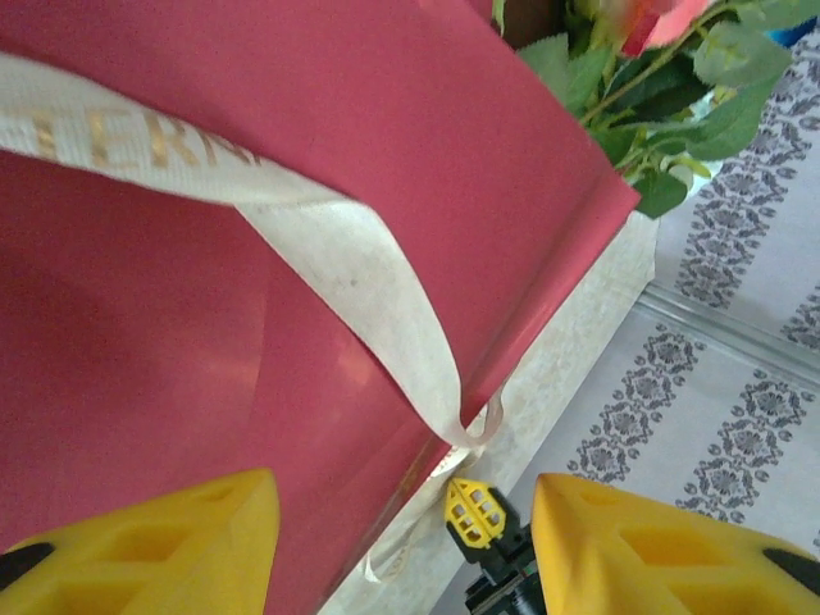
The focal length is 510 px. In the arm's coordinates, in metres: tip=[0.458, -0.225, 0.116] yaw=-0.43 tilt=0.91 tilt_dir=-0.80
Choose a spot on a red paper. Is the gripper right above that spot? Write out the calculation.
Red paper: pixel (192, 346)
Where the gripper would land: (219, 346)
Gap right in the image: about -0.006 m
Gap up in the image: about 0.003 m
Image right, in the arm's axes = (cos(yaw), sin(yaw)) = (cos(-0.43), sin(-0.43)) = (0.909, -0.417)
Image up, in the arm's axes = (-sin(yaw), cos(yaw)) = (0.417, 0.909)
Move = gap right * image right + gap up * image up = -0.006 * (0.909, -0.417) + 0.003 * (0.417, 0.909) = (-0.004, 0.005) m
Goal = tip + move = (0.458, -0.225) + (-0.004, 0.005) = (0.454, -0.220) m
Length of the move = sqrt((-0.004)^2 + 0.005^2) = 0.006 m
Lined up (within 0.02 m)? 0.006 < 0.02, so yes
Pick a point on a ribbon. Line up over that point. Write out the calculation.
Ribbon: pixel (372, 282)
Where the gripper would land: (219, 346)
Gap right in the image: about 0.038 m
Gap up in the image: about 0.003 m
Image right, in the arm's axes = (cos(yaw), sin(yaw)) = (cos(-0.43), sin(-0.43)) = (0.909, -0.417)
Image up, in the arm's axes = (-sin(yaw), cos(yaw)) = (0.417, 0.909)
Move = gap right * image right + gap up * image up = 0.038 * (0.909, -0.417) + 0.003 * (0.417, 0.909) = (0.036, -0.013) m
Goal = tip + move = (0.458, -0.225) + (0.036, -0.013) = (0.494, -0.238) m
Length of the move = sqrt(0.036^2 + (-0.013)^2) = 0.038 m
Lined up before moving (within 0.02 m)? 0.038 >= 0.02, so no
